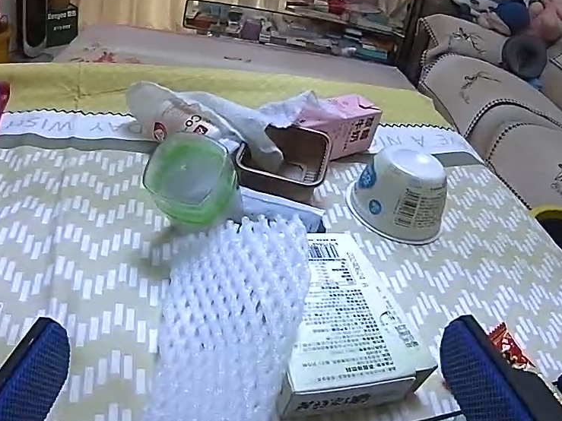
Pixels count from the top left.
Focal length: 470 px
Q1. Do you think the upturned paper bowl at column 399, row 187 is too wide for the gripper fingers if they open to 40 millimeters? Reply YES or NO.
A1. YES

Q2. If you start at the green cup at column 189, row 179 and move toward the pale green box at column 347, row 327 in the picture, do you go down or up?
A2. down

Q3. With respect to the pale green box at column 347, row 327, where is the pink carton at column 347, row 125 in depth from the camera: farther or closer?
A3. farther

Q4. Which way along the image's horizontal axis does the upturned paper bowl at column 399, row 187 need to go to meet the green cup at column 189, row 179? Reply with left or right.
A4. left

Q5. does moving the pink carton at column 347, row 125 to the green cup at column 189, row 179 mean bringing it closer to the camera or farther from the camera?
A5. closer

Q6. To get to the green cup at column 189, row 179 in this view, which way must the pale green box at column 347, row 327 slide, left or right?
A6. left

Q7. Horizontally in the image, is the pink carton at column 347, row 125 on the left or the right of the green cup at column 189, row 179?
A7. right

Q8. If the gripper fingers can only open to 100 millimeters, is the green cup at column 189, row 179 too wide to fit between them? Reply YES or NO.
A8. NO

